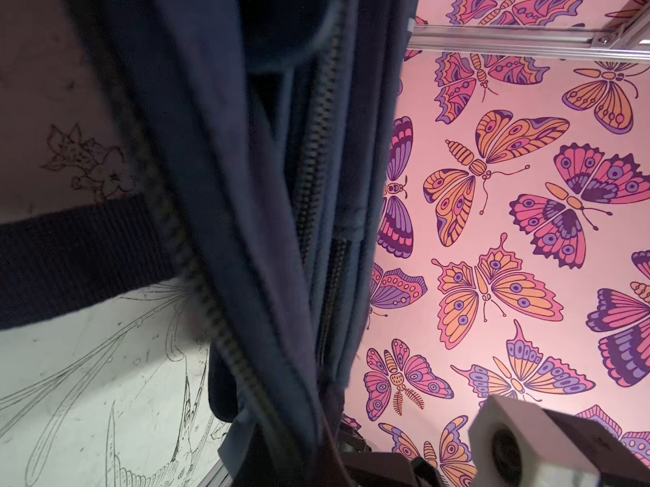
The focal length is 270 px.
Question: what's the real distance the surface at (x=75, y=184) to the surface at (x=497, y=385)
Reply in plain English.
Answer: Approximately 816 millimetres.

Question: Is the surface at (x=57, y=175) located more distant from the camera compared to the surface at (x=556, y=181)? Write 1 for yes and 0 for no.
Answer: 0

Question: camera to the surface at (x=451, y=442) distance pls
Reply in plain English.
Answer: It's about 698 millimetres away.

